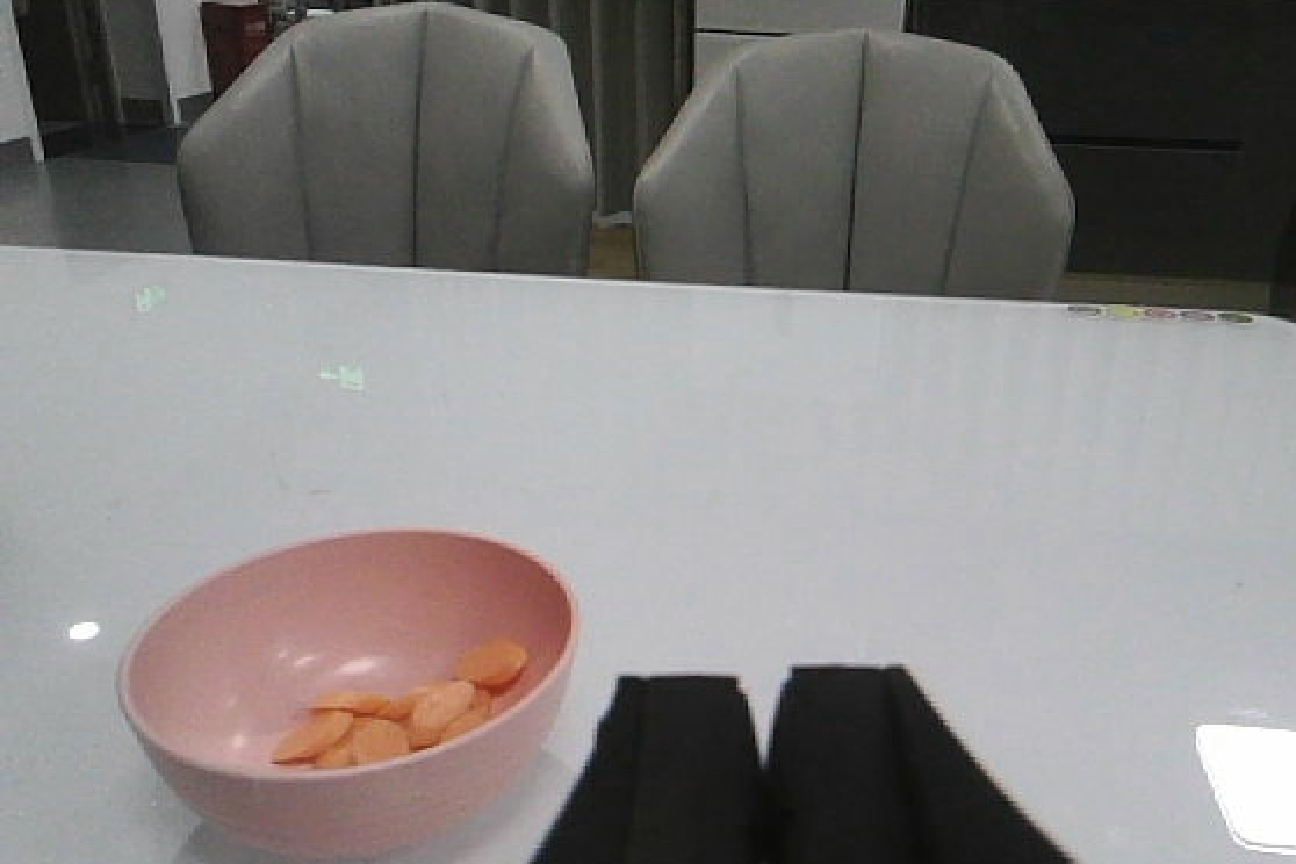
The estimated width of the bowl located at 379,609 is 125 mm.
